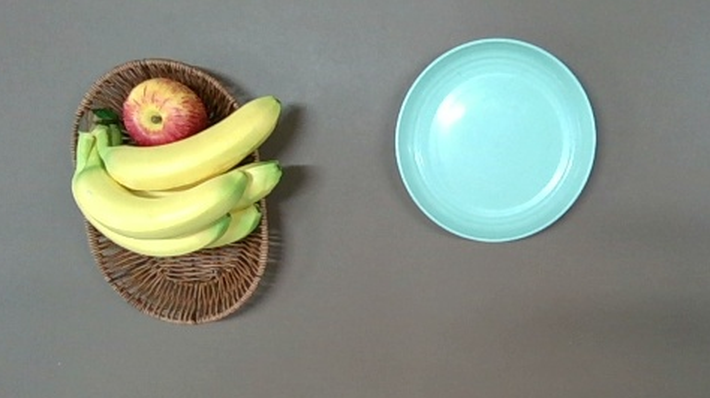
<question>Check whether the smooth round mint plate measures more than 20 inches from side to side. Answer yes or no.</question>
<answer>no</answer>
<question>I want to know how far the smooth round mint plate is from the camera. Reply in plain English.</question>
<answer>The estimated depth of the smooth round mint plate from the camera is 23.4 inches.</answer>
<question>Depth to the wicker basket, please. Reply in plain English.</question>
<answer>The wicker basket sits 25.8 inches from the camera.</answer>
